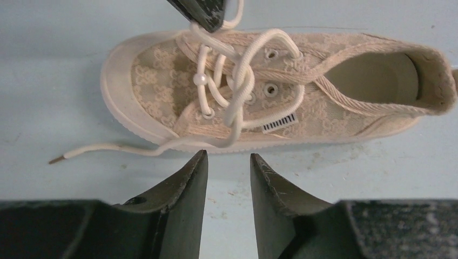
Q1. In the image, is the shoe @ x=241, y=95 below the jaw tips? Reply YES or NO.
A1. NO.

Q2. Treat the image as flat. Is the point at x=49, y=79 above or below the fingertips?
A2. Above.

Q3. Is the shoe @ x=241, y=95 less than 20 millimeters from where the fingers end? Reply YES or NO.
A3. NO.

